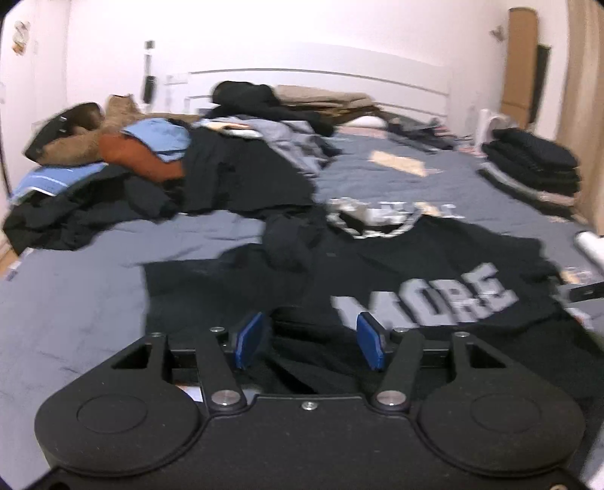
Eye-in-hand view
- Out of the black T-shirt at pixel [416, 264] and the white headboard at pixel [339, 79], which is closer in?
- the black T-shirt
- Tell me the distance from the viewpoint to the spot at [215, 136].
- 0.56 metres
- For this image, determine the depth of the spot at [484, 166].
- 0.90 metres
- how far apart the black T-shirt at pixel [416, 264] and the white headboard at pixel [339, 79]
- 1.60 metres
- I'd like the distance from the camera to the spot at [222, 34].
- 1.33 metres
